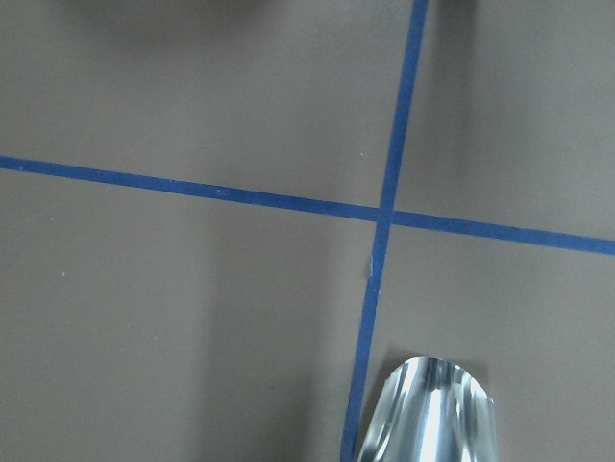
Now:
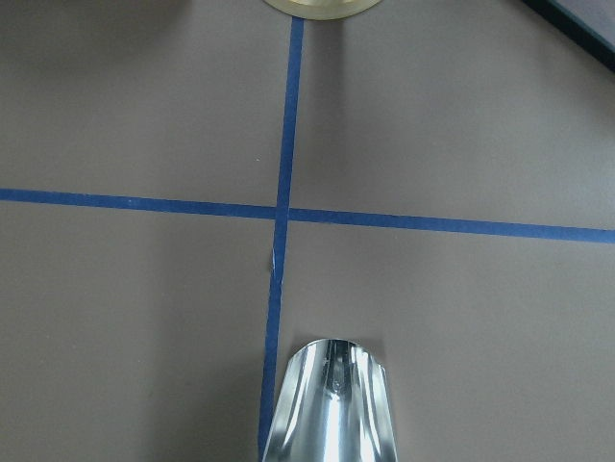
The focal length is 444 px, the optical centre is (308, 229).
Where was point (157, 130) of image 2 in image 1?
[251, 113]
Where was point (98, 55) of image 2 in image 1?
[190, 24]
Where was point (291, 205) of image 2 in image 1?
[396, 207]
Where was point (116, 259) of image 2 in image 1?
[202, 251]
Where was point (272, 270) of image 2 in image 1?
[369, 277]
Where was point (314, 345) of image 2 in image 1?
[415, 361]
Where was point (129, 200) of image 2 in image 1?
[218, 189]
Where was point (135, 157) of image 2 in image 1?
[226, 142]
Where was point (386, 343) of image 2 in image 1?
[491, 367]
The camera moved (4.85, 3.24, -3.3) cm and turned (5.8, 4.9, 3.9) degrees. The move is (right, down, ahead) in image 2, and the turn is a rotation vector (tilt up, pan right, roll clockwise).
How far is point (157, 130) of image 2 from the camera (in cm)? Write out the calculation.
Same point in image 1: (251, 113)
Lens distortion: small
Without the rotation = (251, 113) rotated by (-5.8, -4.9, -3.9) degrees = (207, 164)
Parallax in x = 207 − 157 = 50 px
Pixels from centre = 207 − 308 = -101 px
Depth = (focal length × move right − pixels from centre × move ahead) / parallax = (444 × 4.85 − (-101) × (-3.3)) / 50 = (2153.4 − 333.3) / 50 = 1820.1 / 50 = 36.4 cm
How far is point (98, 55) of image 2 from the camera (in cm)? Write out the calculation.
Same point in image 1: (190, 24)
Lens distortion: small
Without the rotation = (190, 24) rotated by (-5.8, -4.9, -3.9) degrees = (142, 81)
Parallax in x = 142 − 98 = 44 px
Pixels from centre = 142 − 308 = -166 px
Depth = (focal length × move right − pixels from centre × move ahead) / parallax = (444 × 4.85 − (-166) × (-3.3)) / 44 = (2153.4 − 547.8) / 44 = 1605.6 / 44 = 36.5 cm
